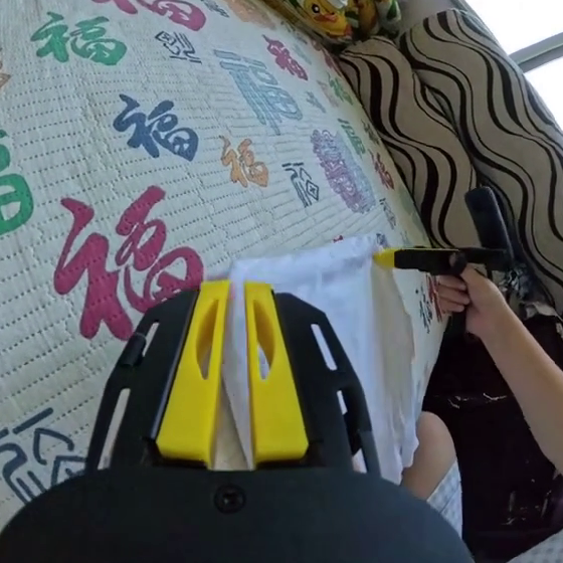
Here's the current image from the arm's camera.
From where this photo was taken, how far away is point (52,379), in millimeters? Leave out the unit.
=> 118
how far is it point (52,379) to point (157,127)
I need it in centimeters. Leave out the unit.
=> 21
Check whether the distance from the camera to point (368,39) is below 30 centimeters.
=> no
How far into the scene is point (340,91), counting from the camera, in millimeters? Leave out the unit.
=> 587
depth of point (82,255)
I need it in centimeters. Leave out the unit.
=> 14
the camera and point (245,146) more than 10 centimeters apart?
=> yes
